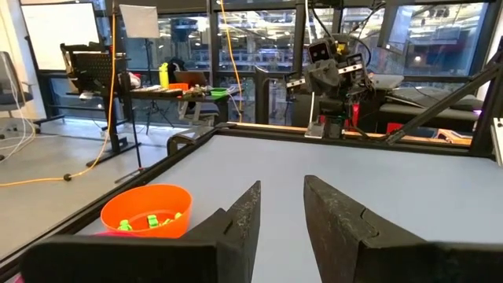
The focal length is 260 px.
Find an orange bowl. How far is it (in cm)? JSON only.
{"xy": [161, 200], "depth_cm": 40.5}
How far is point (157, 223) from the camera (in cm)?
35.9
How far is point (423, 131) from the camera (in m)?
0.853
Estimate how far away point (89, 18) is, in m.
3.612
